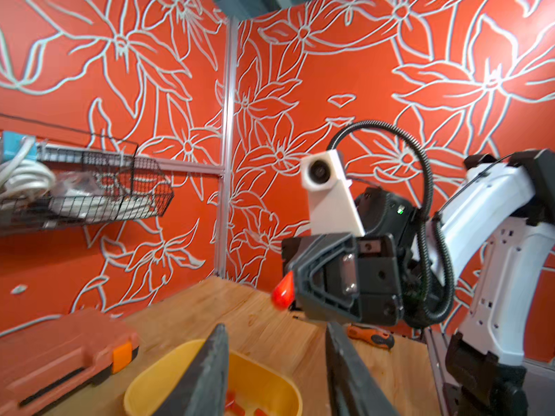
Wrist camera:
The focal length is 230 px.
Query: Pixel (542, 144) vs pixel (51, 130), which is nearer the lens? Answer in a sentence.
Result: Between pixel (542, 144) and pixel (51, 130), the lens is nearest to pixel (51, 130).
Query: I'd like the distance from the camera to pixel (103, 283). Answer in a sentence.
Result: The range from the camera to pixel (103, 283) is 58.7 cm.
Query: Which one is farther, camera-wise: pixel (342, 55) or pixel (458, 253)? Answer in a sentence.
Result: In this photo, of pixel (342, 55) and pixel (458, 253), the more distant one is pixel (342, 55).
